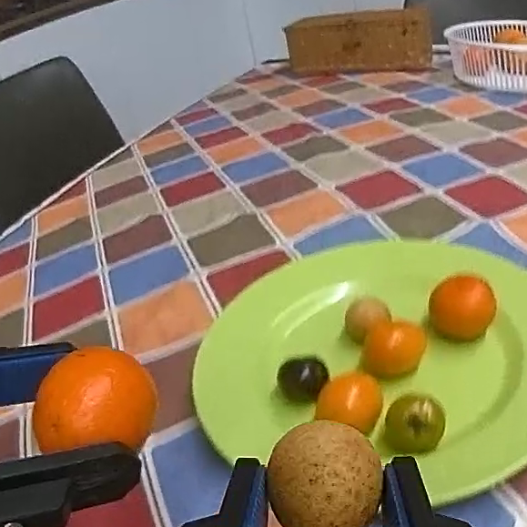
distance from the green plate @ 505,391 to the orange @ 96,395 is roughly 0.216 m
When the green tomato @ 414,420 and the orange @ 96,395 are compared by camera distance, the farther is the green tomato.
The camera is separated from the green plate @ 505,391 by 0.285 m.
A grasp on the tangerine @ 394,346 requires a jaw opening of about 0.034 m.
